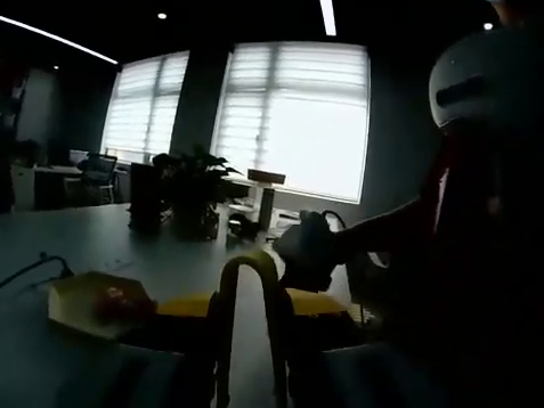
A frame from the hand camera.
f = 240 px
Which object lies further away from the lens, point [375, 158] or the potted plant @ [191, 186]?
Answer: point [375, 158]
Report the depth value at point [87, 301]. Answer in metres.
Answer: 0.319 metres
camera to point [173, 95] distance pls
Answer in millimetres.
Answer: 2800 millimetres
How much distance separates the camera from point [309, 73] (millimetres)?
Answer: 2373 millimetres
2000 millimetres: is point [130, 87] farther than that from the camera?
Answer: yes
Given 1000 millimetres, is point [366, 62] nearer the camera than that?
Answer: no
